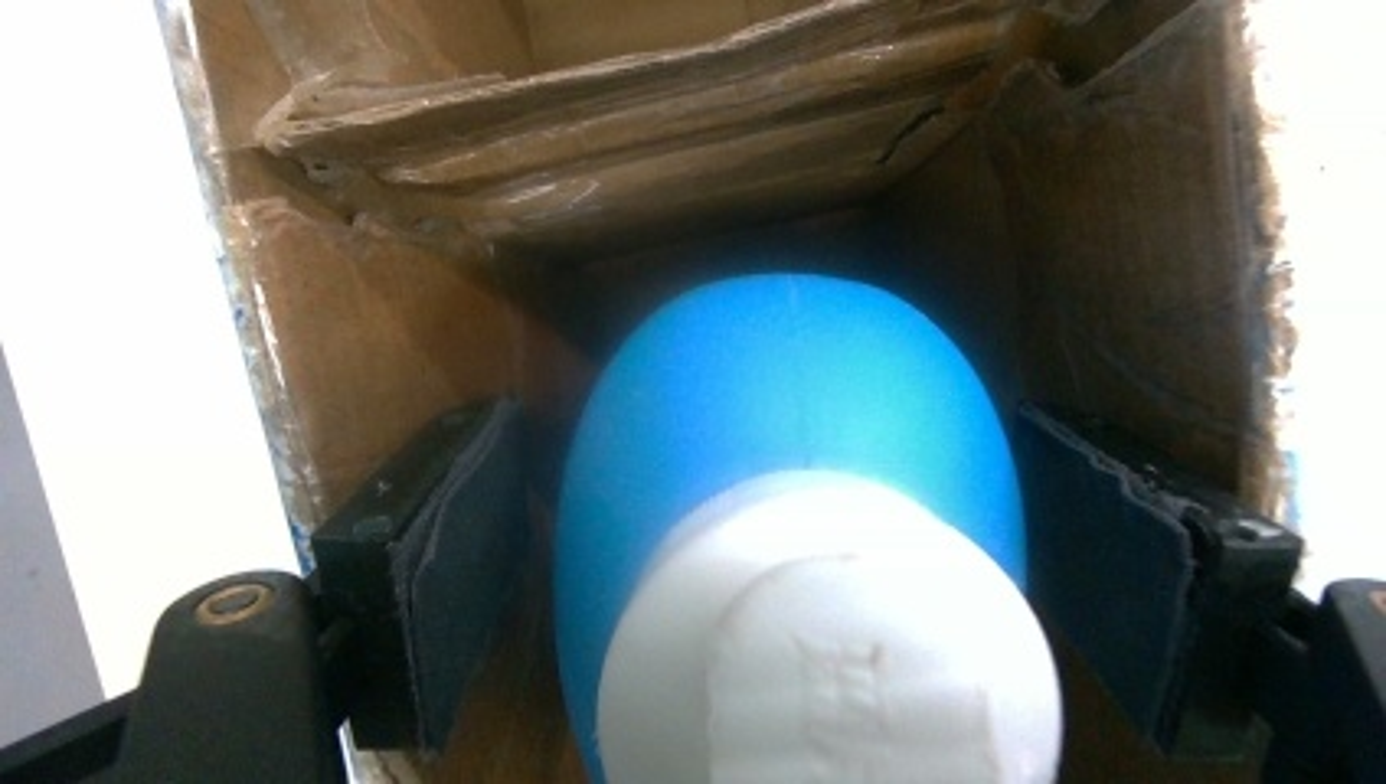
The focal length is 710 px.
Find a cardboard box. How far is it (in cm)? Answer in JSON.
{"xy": [498, 168], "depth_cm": 10.9}
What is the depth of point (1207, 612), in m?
0.062
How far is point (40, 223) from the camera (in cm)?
25.9
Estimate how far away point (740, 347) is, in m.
0.067
